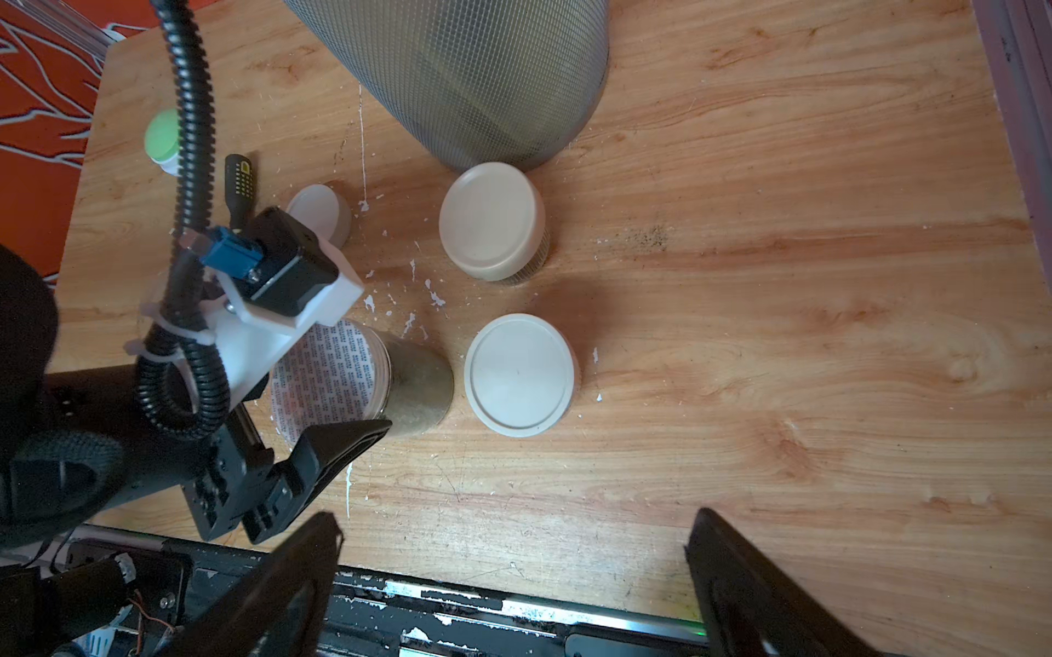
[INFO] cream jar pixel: (x=517, y=376)
